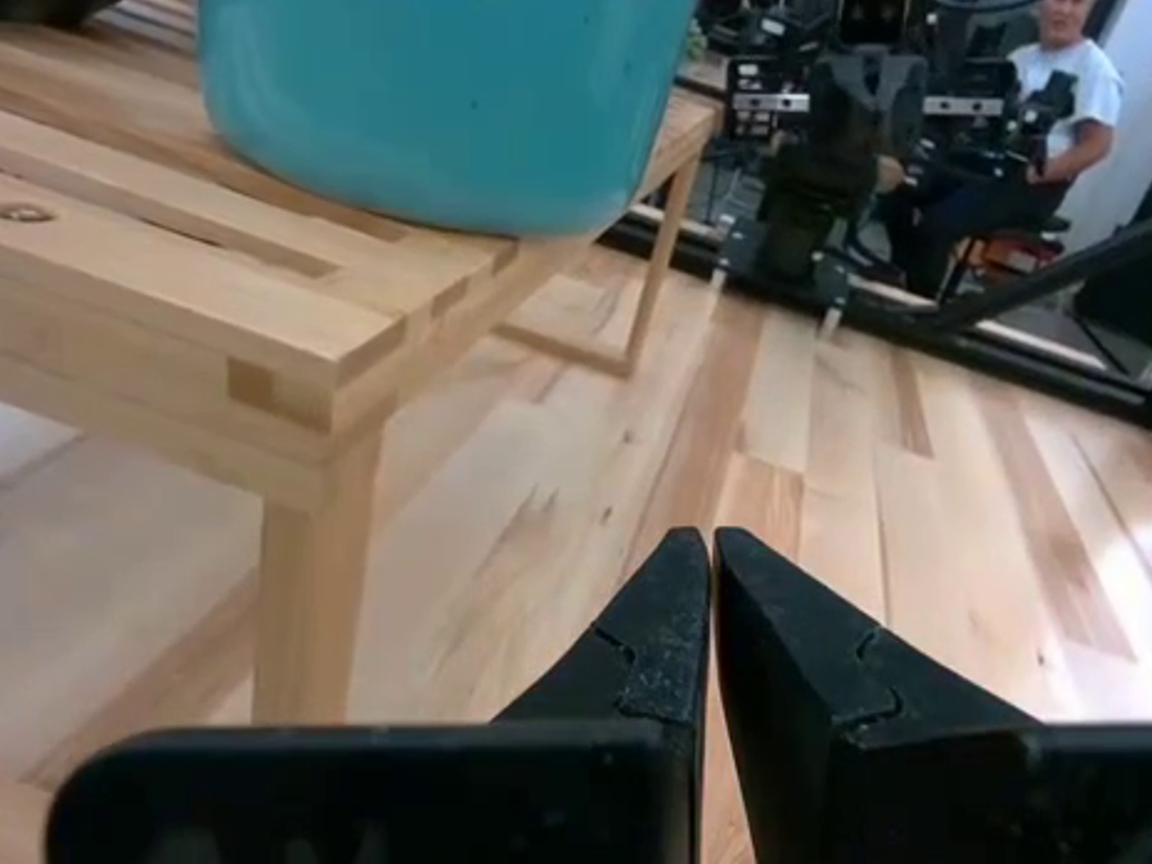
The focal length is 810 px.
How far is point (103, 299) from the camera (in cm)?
10.2
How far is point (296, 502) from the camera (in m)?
0.111
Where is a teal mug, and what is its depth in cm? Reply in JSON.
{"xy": [443, 95], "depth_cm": 14.0}
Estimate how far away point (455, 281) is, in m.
0.135
